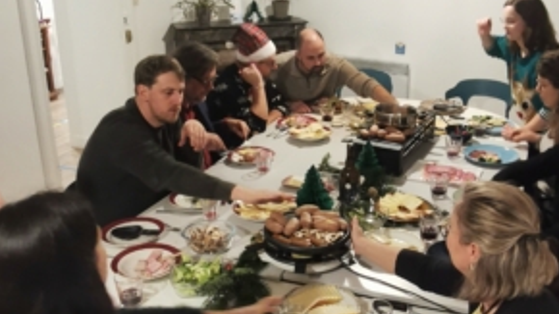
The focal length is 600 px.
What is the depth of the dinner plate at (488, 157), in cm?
295.2
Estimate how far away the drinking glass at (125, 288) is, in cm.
173.8
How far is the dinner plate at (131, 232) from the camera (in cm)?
209.0
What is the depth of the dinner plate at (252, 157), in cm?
279.7
